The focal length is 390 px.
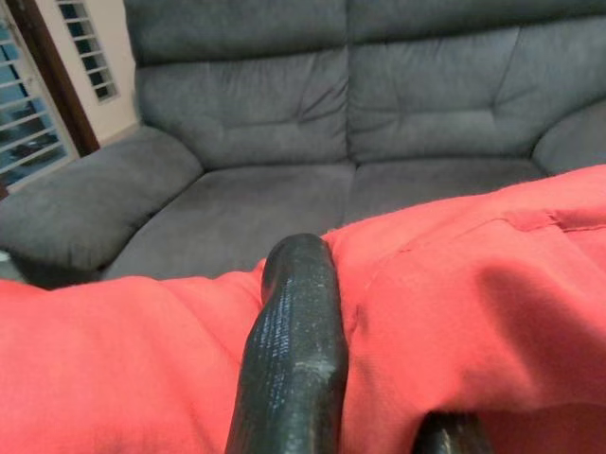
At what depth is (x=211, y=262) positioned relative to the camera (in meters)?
0.78

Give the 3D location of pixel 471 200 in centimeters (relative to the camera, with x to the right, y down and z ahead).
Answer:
(3.4, -0.5, 7.8)

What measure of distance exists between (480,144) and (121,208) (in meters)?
0.90

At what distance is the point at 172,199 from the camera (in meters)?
1.02

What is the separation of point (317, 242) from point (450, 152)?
3.337ft

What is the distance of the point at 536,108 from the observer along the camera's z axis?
95.1 centimetres

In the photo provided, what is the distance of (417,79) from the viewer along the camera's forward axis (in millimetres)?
1000

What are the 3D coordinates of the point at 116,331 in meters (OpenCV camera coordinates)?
(-0.041, 0.023, 0.083)

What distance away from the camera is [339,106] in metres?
1.08

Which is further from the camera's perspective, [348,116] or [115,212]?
[348,116]

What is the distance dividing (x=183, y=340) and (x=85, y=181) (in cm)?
95.0

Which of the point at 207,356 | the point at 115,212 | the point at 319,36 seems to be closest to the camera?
the point at 207,356

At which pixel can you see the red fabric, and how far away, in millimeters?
[472, 293], 57 millimeters

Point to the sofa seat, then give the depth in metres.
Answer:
(246, 209), 0.885 metres

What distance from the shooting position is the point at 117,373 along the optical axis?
0.244ft

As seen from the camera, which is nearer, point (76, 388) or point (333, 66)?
point (76, 388)

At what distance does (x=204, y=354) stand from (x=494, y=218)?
0.06 metres

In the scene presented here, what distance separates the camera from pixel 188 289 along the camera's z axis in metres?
0.10

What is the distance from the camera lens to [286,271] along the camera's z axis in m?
0.07
